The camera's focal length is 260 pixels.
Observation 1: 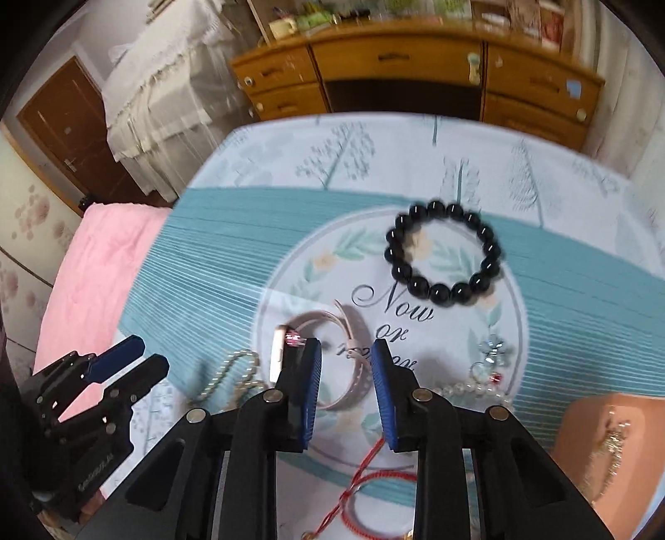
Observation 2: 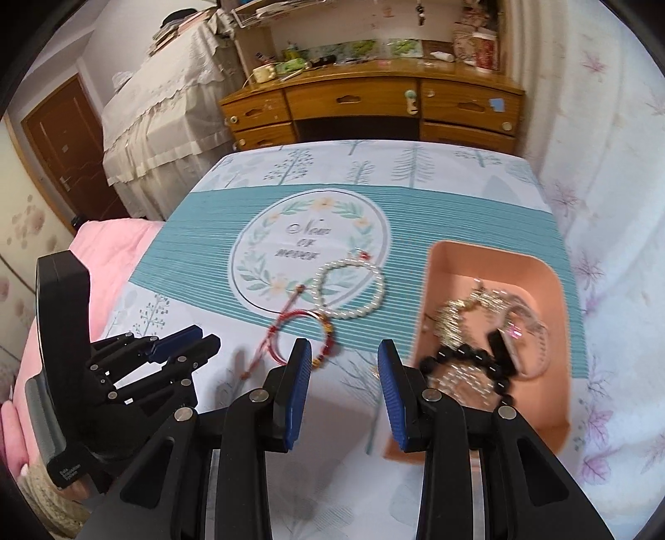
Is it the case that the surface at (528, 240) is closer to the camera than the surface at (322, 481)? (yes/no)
No
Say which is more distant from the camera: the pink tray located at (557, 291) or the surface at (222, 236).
The surface at (222, 236)
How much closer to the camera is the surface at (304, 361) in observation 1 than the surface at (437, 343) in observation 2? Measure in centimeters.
10.5 cm
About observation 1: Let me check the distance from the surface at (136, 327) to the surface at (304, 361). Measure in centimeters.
28.6 cm
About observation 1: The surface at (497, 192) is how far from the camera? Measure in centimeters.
19.9 cm
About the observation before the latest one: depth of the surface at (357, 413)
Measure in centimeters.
15.6 cm
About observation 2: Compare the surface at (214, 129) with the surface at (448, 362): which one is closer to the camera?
The surface at (448, 362)
